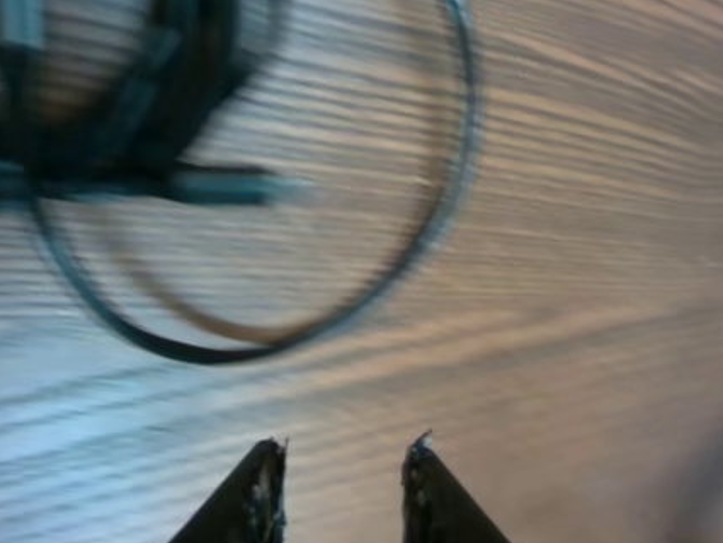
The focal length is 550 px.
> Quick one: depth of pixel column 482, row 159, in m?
It's about 0.185 m away.
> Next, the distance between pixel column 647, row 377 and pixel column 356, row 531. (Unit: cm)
They're about 15.4 cm apart.
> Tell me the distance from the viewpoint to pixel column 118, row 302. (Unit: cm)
It's 15.3 cm away.
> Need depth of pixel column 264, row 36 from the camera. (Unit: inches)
Depth: 5.7 in.
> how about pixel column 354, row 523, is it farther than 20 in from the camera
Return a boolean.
False
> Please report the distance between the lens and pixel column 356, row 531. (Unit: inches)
Close to 8.7 in.
